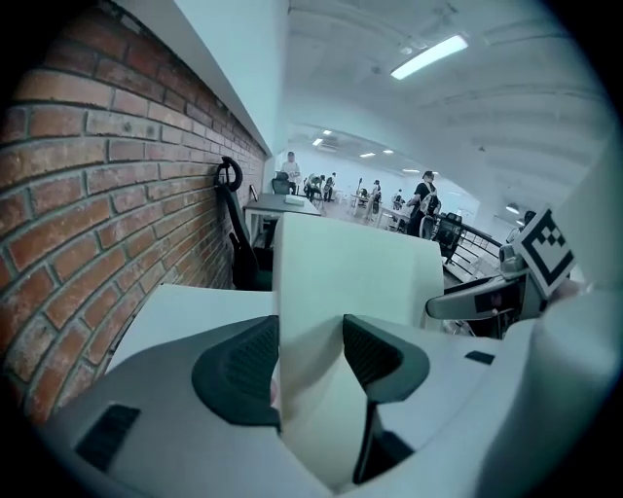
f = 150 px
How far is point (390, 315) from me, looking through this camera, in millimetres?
114 millimetres or so.
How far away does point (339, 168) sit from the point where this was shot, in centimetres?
Close to 478.8 centimetres.
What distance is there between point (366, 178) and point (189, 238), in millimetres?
Close to 5634 millimetres.
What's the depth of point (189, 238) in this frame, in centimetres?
Looks like 52.8 centimetres.
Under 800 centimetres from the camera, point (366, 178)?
yes
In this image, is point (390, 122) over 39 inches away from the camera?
yes
